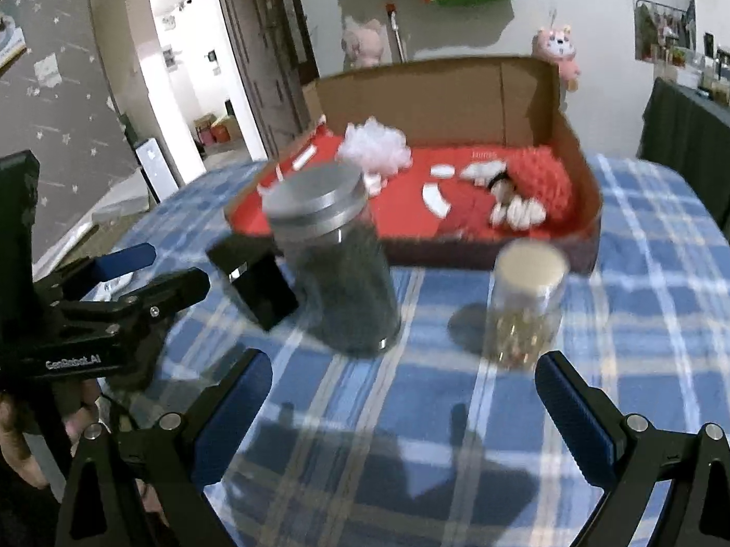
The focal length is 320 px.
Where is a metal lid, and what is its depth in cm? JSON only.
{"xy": [321, 198], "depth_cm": 14.5}
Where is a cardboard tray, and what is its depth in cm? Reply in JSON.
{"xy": [480, 101], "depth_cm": 40.1}
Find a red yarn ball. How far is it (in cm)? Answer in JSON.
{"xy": [538, 174], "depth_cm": 26.2}
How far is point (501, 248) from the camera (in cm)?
23.5
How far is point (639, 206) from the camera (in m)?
0.29
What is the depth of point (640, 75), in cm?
82.5
